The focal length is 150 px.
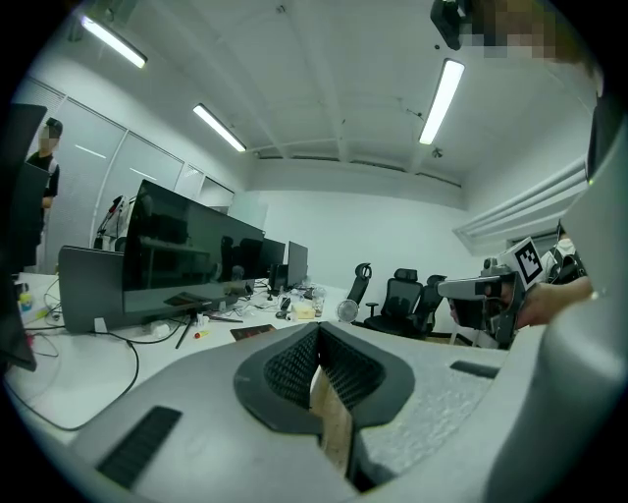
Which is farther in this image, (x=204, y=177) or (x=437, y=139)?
(x=204, y=177)

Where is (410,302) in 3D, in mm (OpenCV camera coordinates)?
(1259, 687, 1710)

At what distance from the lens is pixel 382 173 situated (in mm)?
2807

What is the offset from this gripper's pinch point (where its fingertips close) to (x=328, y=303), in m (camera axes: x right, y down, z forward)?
(0.103, 0.408, 1.138)

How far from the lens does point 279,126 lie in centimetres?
249.3

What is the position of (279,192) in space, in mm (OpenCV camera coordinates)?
(-856, -1374, 3307)

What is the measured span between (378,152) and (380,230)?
68.63 inches

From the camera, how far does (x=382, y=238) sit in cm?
260.4

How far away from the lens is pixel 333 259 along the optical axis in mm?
2764

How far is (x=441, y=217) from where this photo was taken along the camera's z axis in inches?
93.05

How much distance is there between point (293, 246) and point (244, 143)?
132.35 inches

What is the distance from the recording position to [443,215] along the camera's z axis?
235.8 cm

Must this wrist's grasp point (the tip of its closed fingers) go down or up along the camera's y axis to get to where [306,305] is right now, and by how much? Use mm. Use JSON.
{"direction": "down", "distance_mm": 290}

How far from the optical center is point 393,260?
2.496 m

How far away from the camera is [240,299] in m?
0.912

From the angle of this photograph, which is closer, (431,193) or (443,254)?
(443,254)

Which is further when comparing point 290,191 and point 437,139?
point 290,191

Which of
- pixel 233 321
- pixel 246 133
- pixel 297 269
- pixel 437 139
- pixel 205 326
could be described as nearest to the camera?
pixel 205 326

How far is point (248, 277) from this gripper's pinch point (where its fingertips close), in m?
0.723

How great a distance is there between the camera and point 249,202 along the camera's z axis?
10.343 feet

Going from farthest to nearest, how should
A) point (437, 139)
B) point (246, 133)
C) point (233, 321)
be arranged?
point (246, 133)
point (437, 139)
point (233, 321)

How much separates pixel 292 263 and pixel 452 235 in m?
3.045

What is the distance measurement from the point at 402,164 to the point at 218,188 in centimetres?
411.8

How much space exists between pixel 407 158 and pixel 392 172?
479 millimetres

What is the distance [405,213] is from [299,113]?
8.983 feet

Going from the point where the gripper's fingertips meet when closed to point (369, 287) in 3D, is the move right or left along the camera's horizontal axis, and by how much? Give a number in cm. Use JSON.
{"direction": "right", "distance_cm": 96.5}

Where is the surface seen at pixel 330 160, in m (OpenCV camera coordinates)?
(0.342, -2.092, 3.140)
